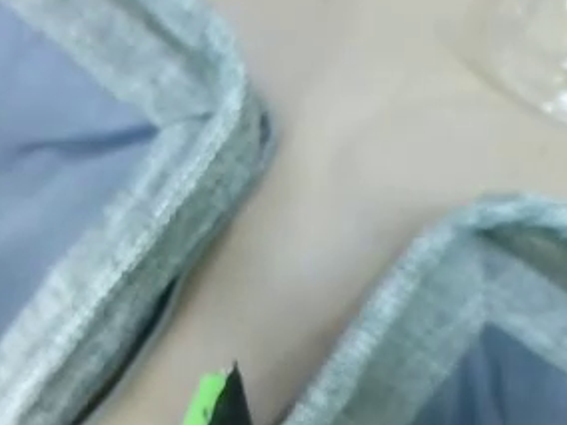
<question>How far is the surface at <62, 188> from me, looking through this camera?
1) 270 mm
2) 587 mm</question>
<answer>1</answer>
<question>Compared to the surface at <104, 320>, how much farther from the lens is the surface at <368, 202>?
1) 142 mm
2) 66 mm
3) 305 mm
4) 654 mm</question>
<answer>2</answer>
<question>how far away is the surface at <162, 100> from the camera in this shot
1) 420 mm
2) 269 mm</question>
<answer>2</answer>
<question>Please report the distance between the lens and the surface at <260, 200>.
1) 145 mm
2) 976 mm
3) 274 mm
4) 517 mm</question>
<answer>3</answer>
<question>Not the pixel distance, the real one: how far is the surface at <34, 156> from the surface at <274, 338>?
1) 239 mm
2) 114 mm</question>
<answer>2</answer>
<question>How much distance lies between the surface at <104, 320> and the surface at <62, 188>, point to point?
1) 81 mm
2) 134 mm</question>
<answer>1</answer>
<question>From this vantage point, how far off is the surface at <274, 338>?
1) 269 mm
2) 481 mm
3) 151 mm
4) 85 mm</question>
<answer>1</answer>
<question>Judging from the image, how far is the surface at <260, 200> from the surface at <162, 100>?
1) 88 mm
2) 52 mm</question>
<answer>2</answer>
